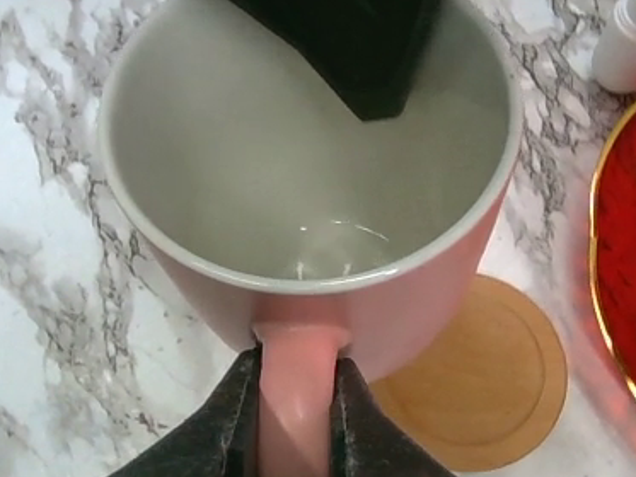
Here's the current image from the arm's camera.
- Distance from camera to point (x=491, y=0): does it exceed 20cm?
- Yes.
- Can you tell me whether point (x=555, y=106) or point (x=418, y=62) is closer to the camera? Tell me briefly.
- Going with point (x=418, y=62).
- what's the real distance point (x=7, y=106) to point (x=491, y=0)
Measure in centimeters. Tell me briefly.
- Looks like 27.4cm.
